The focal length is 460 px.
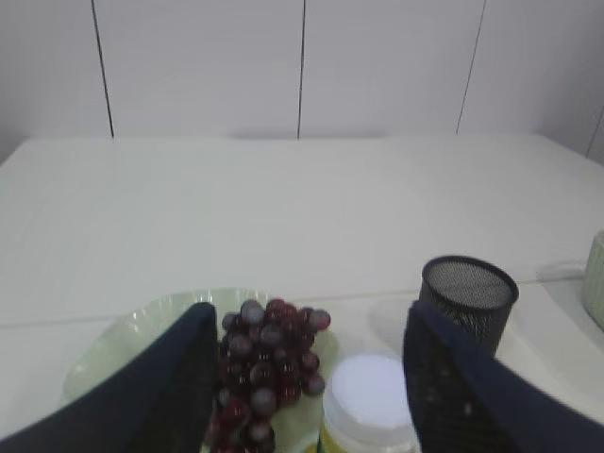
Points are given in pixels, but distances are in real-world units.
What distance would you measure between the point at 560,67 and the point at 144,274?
1.039 meters

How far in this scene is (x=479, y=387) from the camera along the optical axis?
79mm

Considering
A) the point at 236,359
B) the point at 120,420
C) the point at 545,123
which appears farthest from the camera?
the point at 545,123

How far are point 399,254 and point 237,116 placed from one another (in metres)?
0.528

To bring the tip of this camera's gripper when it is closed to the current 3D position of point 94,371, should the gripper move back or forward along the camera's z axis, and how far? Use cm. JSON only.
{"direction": "forward", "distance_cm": 25.6}

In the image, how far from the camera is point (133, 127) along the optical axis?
0.982m

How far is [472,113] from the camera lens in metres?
1.114

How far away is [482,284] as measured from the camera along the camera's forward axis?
45.1 cm

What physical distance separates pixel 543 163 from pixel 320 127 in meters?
0.476

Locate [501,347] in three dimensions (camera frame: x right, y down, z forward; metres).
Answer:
(0.210, 0.144, 0.493)

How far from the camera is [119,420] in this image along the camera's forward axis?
69 millimetres

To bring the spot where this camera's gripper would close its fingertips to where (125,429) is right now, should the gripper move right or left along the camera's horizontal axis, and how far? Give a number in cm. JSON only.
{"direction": "left", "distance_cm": 2.8}

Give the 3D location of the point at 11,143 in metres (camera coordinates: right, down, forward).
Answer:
(-0.591, -0.138, 0.954)

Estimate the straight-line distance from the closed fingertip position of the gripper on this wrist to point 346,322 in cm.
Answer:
40.8

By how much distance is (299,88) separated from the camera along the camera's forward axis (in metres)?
1.002

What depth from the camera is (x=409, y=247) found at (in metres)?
0.658

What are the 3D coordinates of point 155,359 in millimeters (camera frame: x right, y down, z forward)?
(-28, 28, 89)

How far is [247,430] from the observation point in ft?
1.084

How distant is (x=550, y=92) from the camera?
1.125m

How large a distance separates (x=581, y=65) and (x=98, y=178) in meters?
1.091

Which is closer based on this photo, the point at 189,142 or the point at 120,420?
the point at 120,420

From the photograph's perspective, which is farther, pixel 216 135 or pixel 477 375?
pixel 216 135

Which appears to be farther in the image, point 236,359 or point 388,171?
point 388,171

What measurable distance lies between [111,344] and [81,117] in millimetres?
692

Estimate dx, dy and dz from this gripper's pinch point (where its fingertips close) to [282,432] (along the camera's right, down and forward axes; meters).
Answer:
(-0.019, 0.146, 0.264)

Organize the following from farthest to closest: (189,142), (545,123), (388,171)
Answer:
1. (545,123)
2. (189,142)
3. (388,171)

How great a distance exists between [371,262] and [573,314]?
0.792 feet
